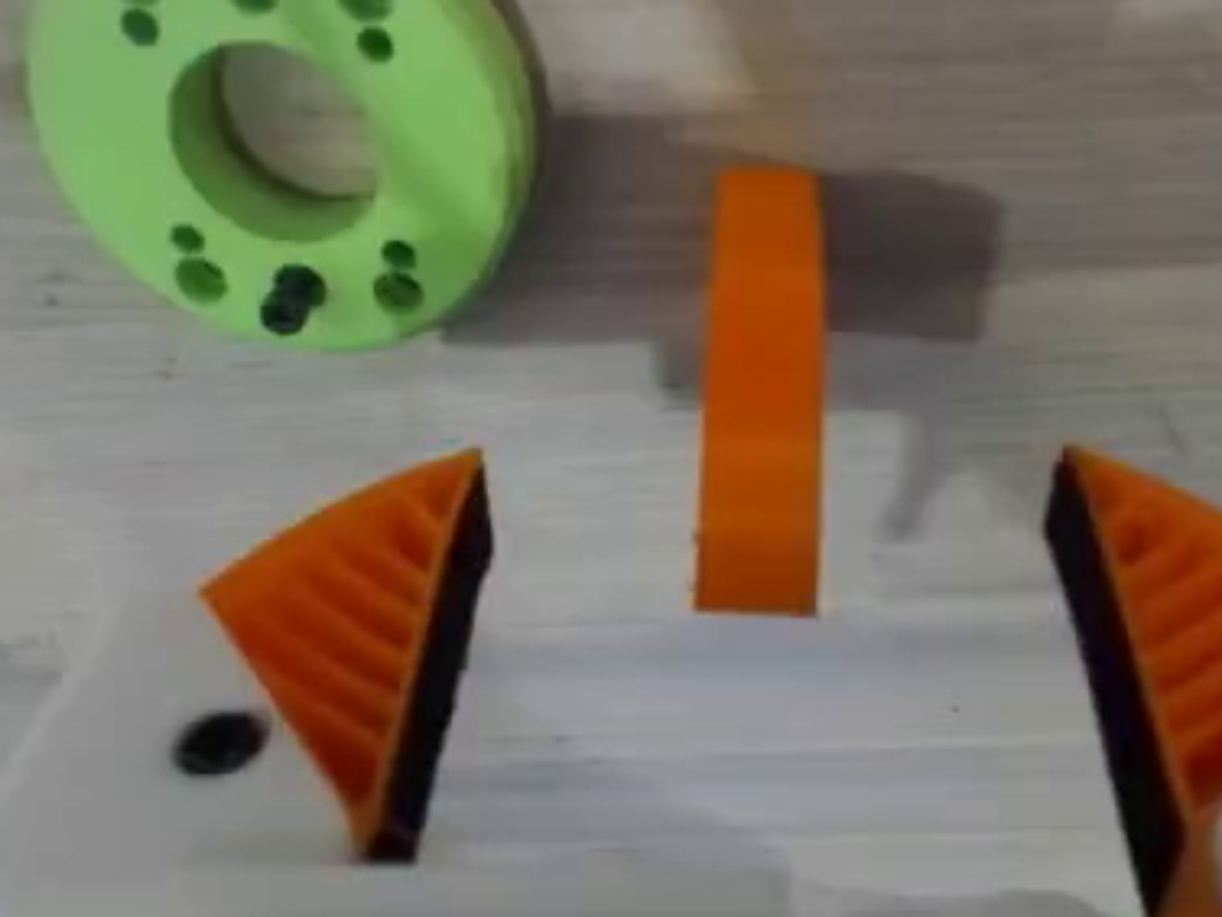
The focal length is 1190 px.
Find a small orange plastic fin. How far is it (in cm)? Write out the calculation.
Pixel: (762, 378)
Endpoints: (706, 388), (823, 392)
Size in pixels = sqrt((823 - 706)^2 + (392 - 388)^2) = 117 px
Actual size ≈ 1.9 cm
Depth = focal length * actual size / size in pixels = 1190 * 1.9 / 117 = 19.3 cm
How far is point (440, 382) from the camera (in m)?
0.268
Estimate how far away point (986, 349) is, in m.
0.261
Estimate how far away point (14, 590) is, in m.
0.306
